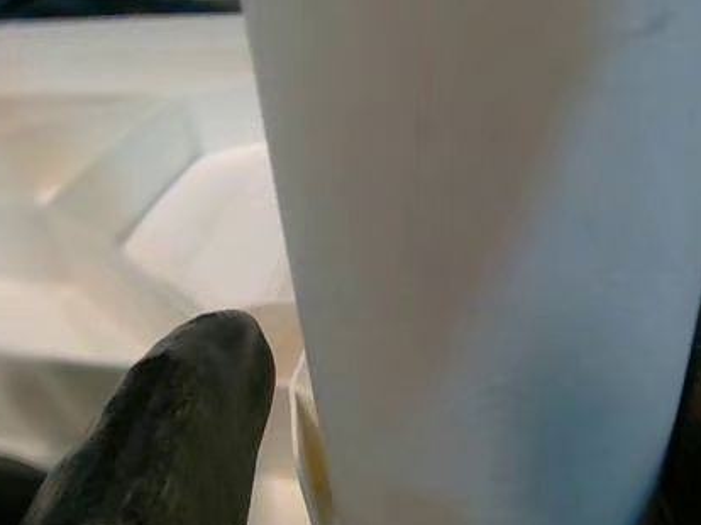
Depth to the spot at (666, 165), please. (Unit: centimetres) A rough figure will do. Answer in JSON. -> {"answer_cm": 5}
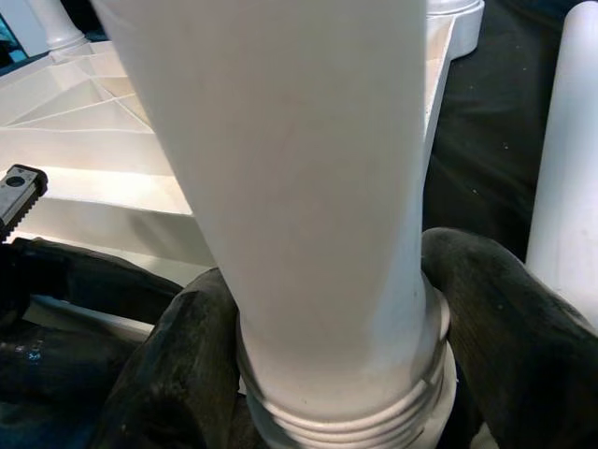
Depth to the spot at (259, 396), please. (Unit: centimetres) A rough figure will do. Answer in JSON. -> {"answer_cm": 7}
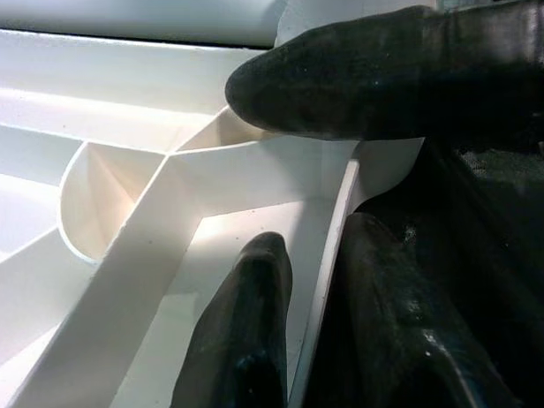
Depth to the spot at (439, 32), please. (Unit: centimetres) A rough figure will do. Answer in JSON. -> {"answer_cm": 6}
